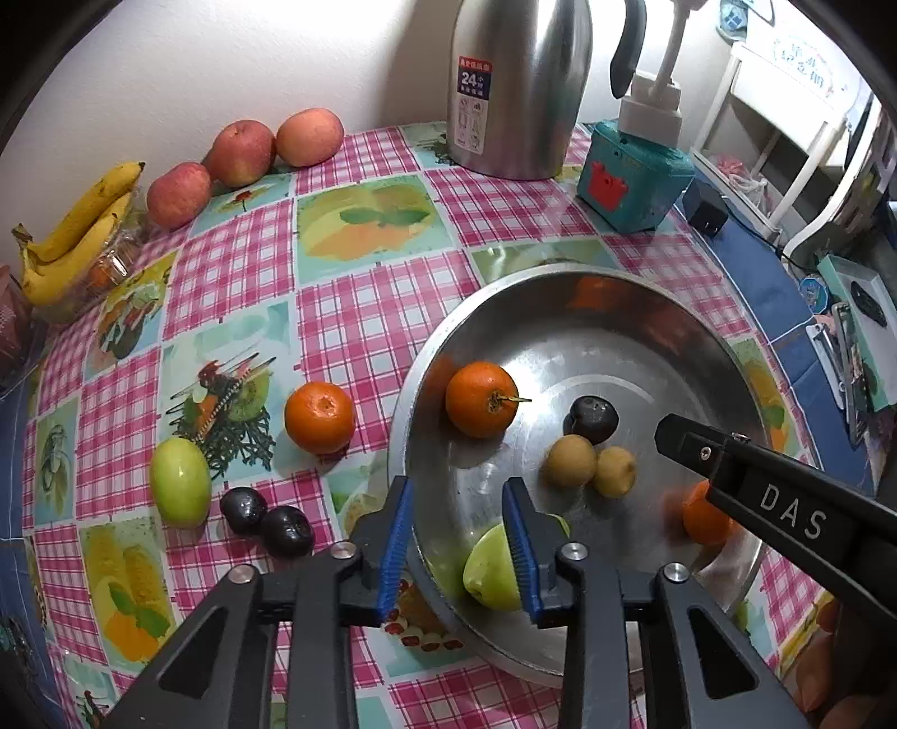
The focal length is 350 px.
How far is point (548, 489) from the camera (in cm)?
17.1
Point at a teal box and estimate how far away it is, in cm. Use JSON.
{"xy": [630, 178], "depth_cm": 20.5}
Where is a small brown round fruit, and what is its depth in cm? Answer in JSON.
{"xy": [568, 466], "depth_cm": 15.9}
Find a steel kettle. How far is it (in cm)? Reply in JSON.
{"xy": [518, 115], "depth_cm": 21.6}
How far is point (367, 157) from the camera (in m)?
0.29
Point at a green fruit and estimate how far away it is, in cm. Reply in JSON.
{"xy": [179, 469], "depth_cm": 13.1}
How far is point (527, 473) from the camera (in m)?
0.17
